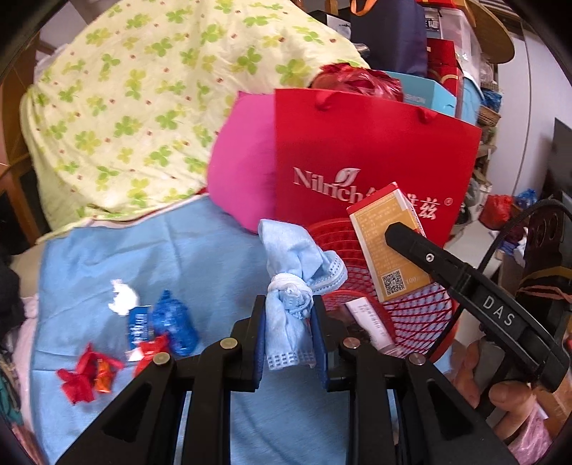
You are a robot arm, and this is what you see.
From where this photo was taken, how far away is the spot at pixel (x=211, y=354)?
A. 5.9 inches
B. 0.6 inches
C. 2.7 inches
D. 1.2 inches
C.
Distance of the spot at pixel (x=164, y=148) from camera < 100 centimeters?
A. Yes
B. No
A.
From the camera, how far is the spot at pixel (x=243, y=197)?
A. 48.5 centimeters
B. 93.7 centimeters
A.
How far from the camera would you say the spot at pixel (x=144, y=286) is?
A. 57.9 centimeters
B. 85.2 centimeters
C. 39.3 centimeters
C.
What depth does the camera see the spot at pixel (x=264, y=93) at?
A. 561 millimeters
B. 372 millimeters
A.
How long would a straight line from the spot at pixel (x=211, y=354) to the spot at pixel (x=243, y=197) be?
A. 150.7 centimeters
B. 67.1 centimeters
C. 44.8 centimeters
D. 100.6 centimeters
C.
